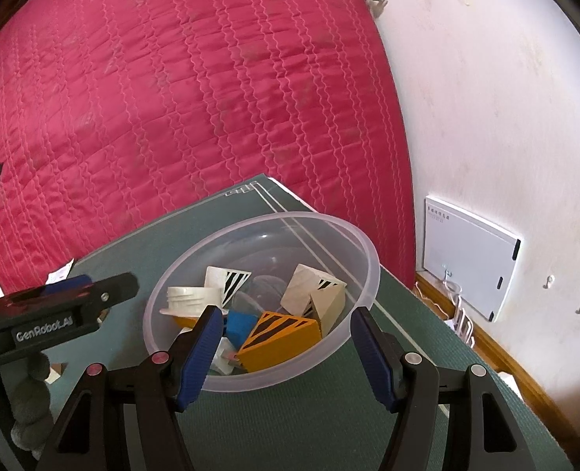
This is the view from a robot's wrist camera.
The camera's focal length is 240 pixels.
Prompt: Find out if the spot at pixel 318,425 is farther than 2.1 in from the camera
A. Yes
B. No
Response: A. Yes

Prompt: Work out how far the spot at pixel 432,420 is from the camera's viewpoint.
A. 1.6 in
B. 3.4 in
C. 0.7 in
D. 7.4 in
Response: A. 1.6 in

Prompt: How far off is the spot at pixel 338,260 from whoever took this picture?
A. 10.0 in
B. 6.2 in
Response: A. 10.0 in

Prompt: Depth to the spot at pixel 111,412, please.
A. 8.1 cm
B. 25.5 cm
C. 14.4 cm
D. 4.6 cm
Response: D. 4.6 cm

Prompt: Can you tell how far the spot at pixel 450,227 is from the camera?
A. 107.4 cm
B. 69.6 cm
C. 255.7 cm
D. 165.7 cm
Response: B. 69.6 cm

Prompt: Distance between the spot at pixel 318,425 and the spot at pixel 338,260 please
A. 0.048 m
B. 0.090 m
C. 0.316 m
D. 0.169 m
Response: D. 0.169 m

